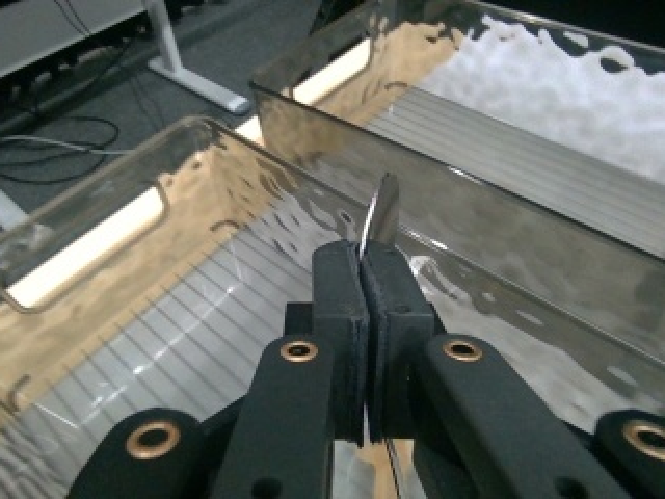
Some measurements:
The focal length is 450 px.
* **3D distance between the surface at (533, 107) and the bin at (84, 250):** 0.288 metres
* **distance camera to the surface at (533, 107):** 0.309 metres
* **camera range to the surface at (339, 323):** 0.079 metres
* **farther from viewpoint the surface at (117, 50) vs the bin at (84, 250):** the surface at (117, 50)
